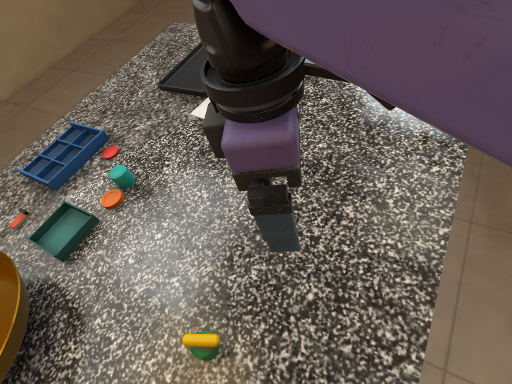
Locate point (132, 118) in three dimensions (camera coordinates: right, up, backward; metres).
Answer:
(-0.410, 0.244, -0.986)

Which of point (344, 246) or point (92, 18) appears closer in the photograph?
point (344, 246)

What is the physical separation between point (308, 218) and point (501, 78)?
1.833 ft

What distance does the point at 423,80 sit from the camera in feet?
0.247

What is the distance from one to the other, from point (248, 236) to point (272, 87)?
0.471 m

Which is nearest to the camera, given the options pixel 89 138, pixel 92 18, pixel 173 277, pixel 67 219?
pixel 173 277

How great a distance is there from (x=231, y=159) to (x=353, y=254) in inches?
16.50

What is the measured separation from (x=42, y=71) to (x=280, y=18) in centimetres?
496.0

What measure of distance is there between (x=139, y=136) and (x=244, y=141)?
820 mm

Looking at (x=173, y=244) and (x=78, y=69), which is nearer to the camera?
(x=173, y=244)

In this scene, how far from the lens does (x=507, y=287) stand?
50.62 inches

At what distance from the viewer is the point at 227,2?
152 millimetres

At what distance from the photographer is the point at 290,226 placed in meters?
0.237

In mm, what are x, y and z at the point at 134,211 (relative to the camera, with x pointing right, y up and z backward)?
(-299, -48, -731)

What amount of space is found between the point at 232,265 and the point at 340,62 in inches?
20.78

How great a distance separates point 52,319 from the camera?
601 mm

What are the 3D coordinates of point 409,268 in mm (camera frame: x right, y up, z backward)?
(262, -131, -508)

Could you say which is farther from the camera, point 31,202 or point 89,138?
point 89,138

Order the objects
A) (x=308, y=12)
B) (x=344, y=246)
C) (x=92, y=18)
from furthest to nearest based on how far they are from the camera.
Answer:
(x=92, y=18) → (x=344, y=246) → (x=308, y=12)

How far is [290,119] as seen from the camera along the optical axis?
0.627ft

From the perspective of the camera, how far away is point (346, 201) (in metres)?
0.615

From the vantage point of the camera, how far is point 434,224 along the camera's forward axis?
1.787 feet

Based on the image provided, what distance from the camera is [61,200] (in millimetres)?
816
